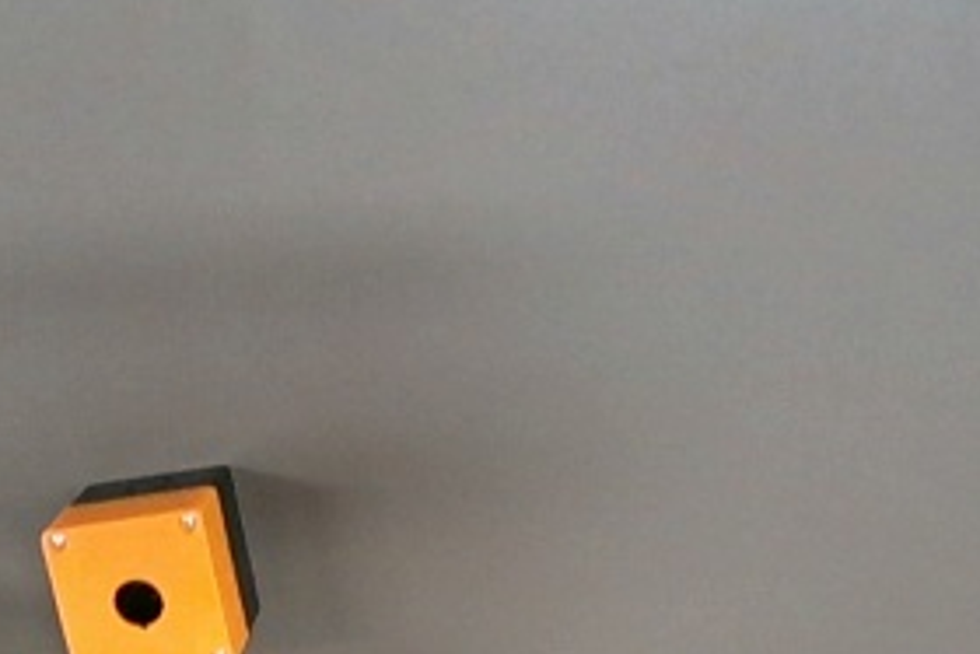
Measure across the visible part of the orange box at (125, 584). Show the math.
Physical size: about 8.7 cm
Opposite edges: (54, 597), (251, 564)
Size in pixels = sqrt((251 - 54)^2 + (597 - 564)^2) = 200 px
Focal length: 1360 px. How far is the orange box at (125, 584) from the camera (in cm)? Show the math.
Distance from the camera = focal length * physical size / size in pixels = 1360 * 8.7 / 200 = 59.2 cm
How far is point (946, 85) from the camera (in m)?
0.606
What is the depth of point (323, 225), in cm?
62.1
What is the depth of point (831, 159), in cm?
61.4
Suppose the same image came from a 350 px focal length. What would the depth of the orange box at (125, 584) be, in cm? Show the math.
Distance from the camera = focal length * physical size / size in pixels = 350 * 8.7 / 200 = 15.2 cm
